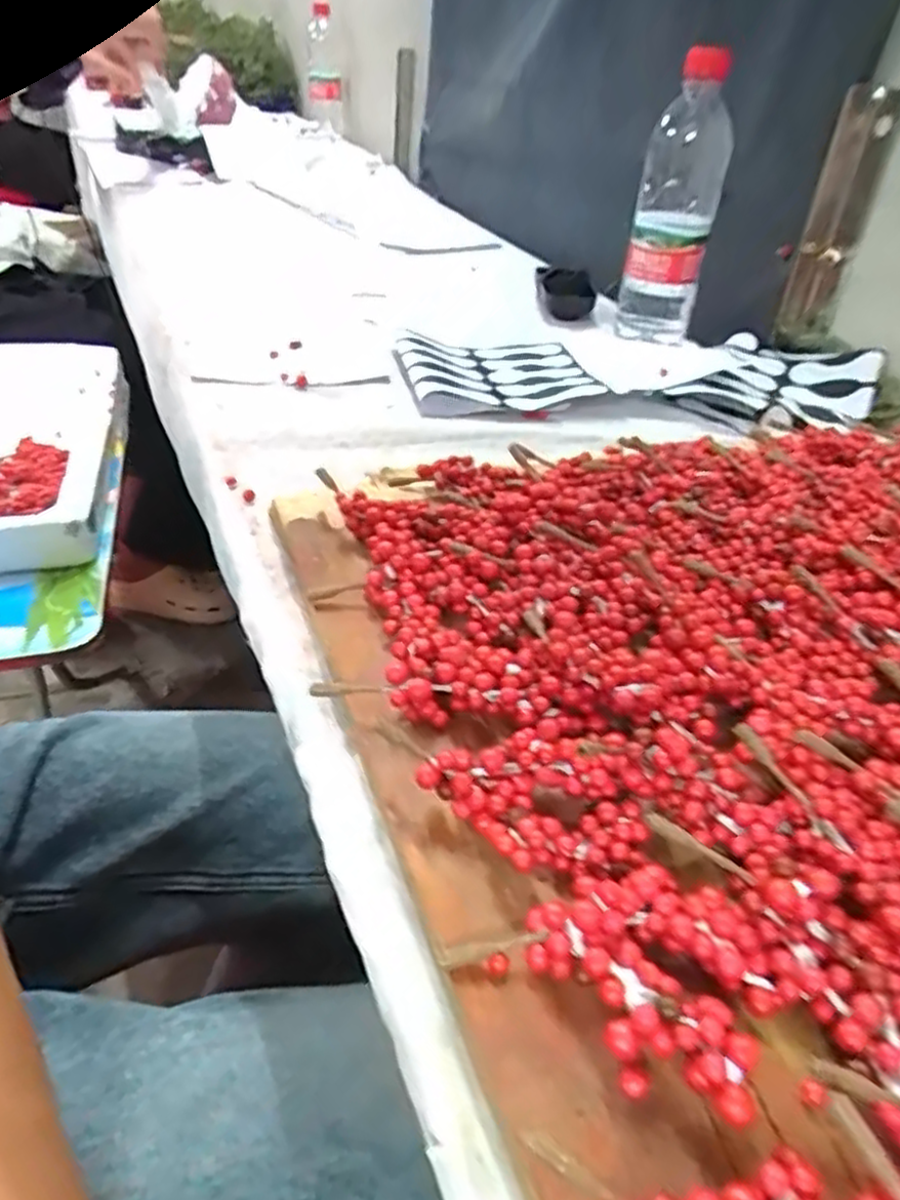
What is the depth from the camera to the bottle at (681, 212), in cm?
62.1
